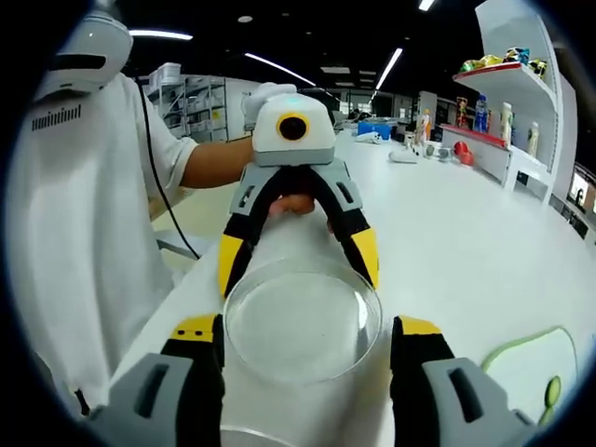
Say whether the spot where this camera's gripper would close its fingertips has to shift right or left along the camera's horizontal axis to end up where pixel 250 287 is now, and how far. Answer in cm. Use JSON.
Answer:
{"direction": "left", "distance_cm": 6.1}

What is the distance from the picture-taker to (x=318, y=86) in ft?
18.347

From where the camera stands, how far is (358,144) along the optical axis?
0.790 m

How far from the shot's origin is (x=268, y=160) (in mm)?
177

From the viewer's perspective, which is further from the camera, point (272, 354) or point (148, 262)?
point (148, 262)

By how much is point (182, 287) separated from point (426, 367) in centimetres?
18.8

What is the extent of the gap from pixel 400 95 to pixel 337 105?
88.97 inches

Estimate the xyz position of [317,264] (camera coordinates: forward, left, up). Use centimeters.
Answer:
(17.9, -0.6, -3.7)

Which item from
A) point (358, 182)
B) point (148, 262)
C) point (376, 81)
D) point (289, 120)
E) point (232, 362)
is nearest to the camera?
point (232, 362)

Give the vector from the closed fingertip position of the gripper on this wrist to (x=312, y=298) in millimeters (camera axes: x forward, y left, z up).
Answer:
(19, 10, -3)

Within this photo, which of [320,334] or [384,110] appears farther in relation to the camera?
[384,110]

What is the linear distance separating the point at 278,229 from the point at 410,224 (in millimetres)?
170

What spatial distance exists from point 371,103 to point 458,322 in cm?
701.9

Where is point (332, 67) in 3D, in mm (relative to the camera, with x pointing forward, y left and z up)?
(4607, -701, 4840)

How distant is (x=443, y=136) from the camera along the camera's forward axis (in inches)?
36.54

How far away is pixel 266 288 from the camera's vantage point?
155 mm

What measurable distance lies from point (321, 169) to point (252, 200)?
72 mm

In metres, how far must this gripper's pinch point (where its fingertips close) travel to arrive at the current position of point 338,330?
0.021

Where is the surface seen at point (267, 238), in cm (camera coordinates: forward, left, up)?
(21.5, 4.7, -1.6)

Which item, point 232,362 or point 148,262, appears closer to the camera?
point 232,362

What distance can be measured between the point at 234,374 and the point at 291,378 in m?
0.036

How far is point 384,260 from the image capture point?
18.2 cm

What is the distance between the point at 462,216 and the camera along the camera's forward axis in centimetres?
25.6

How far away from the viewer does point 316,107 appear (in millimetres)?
142

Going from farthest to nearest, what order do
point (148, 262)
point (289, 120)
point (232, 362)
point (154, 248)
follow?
point (154, 248)
point (148, 262)
point (289, 120)
point (232, 362)

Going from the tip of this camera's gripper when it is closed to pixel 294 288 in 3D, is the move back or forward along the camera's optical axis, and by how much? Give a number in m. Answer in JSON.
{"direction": "forward", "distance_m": 0.028}

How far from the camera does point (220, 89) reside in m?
3.514
